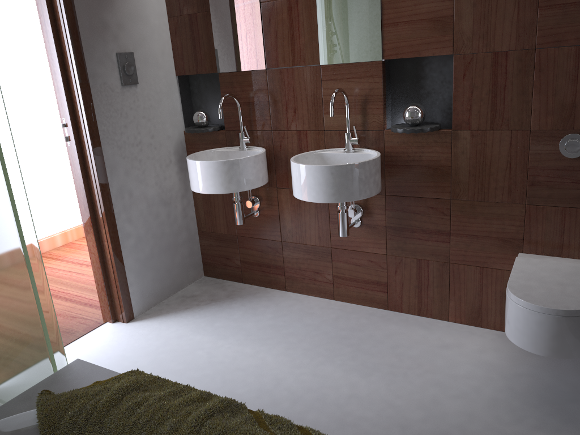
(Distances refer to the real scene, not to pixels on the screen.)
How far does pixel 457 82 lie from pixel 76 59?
68.6 inches

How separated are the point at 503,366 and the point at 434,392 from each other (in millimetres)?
358

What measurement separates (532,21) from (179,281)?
7.55ft

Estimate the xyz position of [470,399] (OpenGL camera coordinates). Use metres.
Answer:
(0.70, -0.70, -1.94)

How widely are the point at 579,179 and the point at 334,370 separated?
1285 millimetres

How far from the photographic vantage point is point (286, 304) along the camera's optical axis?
2827 millimetres

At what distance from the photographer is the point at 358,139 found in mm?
2408

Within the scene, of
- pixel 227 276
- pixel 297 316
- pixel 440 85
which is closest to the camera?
pixel 440 85

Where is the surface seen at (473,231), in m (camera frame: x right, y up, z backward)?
(0.84, -0.07, -2.31)

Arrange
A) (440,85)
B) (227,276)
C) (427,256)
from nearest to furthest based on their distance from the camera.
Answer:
(440,85) < (427,256) < (227,276)

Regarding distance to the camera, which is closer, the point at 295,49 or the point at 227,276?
the point at 295,49

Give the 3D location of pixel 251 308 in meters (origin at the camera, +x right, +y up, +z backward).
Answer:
(-0.22, -0.51, -2.82)

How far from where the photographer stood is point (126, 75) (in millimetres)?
2599

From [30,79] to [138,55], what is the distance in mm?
1633

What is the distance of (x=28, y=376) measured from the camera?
58.2 inches

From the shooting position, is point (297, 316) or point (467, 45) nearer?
point (467, 45)

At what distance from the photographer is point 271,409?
1.98 meters

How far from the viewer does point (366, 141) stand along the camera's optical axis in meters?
2.44

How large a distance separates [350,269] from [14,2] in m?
3.12

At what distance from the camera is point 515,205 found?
2.18 metres

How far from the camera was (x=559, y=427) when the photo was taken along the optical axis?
1765 mm

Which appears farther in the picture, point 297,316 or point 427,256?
point 297,316

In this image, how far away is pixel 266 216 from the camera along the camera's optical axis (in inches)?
114
